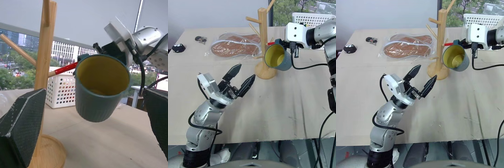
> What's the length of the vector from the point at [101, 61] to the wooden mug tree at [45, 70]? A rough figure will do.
4 inches
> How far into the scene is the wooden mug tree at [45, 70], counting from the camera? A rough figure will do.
9 inches or so.
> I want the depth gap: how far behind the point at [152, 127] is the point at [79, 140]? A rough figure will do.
That's about 11 inches.
